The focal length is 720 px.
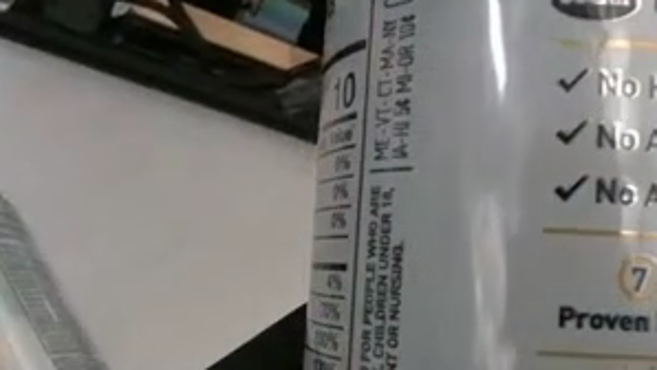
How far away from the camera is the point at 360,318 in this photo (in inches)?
2.66

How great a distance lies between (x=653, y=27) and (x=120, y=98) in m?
0.459

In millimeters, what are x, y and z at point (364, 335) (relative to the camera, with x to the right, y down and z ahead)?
(4, 14, 67)

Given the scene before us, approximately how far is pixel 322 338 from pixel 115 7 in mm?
467

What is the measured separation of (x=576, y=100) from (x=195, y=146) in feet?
1.429

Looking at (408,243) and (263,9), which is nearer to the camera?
(408,243)

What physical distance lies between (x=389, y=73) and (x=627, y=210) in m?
0.026

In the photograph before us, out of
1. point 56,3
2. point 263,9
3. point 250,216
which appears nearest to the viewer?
point 250,216

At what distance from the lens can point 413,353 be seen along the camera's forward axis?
6.2 centimetres

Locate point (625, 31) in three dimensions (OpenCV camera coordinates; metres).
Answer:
(0.026, -0.014, 0.060)

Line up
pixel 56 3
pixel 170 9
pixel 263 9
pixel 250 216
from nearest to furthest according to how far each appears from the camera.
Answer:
pixel 250 216
pixel 56 3
pixel 170 9
pixel 263 9

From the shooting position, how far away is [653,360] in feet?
0.184

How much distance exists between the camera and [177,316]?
358 millimetres

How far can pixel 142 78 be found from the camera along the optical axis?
0.509m

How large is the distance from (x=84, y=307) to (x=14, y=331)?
0.344 feet

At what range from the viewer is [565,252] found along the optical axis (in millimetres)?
58

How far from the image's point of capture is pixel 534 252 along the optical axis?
59 mm

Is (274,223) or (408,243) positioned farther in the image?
(274,223)

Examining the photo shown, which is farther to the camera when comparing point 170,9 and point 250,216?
point 170,9

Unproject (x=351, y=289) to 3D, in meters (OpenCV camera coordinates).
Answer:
(0.002, 0.010, 0.069)

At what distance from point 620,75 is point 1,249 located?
244mm

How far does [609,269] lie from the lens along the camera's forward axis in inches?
2.26

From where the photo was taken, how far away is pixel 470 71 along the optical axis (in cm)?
6.4
